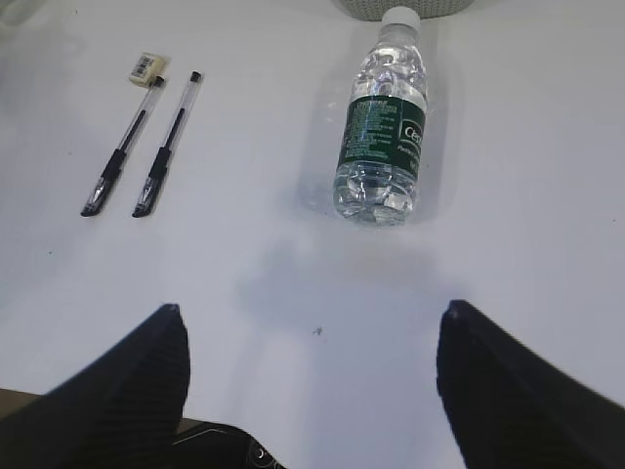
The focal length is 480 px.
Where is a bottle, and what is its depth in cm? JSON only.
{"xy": [383, 137], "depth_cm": 33.8}
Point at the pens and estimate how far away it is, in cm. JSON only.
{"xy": [122, 147], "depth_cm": 45.1}
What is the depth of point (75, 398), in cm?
7.7
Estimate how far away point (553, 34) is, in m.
0.398
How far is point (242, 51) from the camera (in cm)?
46.4
